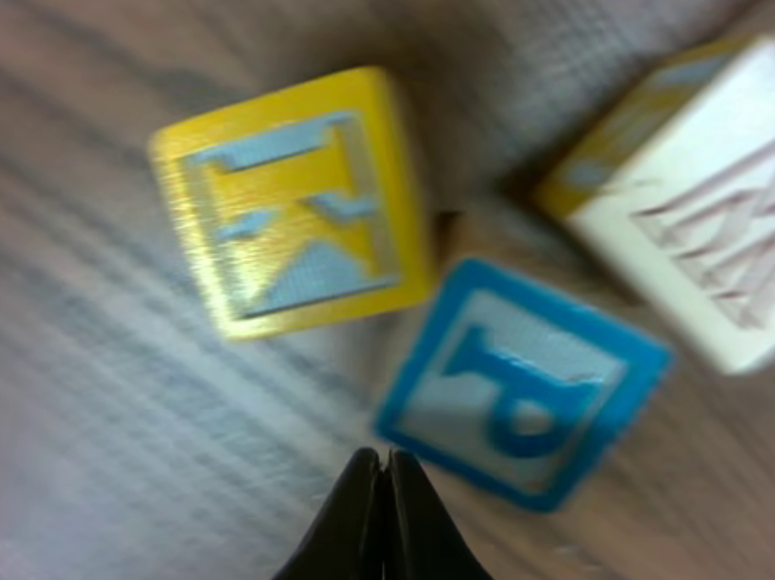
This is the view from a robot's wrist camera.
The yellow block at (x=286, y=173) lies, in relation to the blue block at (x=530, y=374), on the left side of it in the image.
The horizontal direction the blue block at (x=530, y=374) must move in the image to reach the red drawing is right.
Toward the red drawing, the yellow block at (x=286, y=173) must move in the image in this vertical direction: down.
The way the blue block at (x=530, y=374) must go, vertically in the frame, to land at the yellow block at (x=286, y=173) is up.
